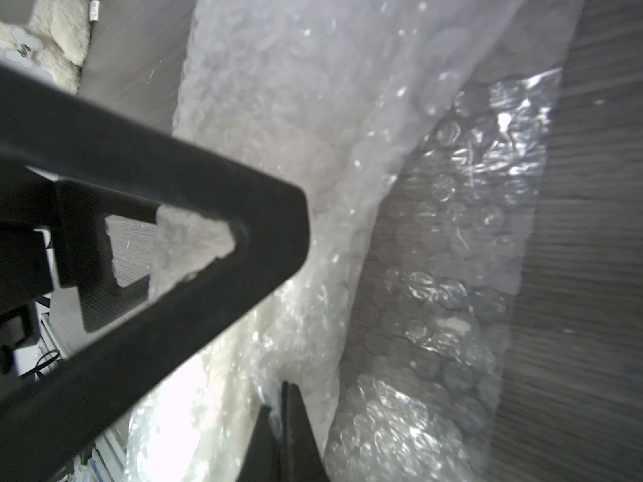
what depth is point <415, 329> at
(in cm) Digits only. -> 11.6
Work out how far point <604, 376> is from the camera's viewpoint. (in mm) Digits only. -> 89
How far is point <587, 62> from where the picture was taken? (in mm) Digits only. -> 90
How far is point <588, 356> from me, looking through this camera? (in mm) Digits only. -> 90
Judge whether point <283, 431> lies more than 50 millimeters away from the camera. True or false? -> True
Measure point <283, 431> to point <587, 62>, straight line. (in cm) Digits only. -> 13.1
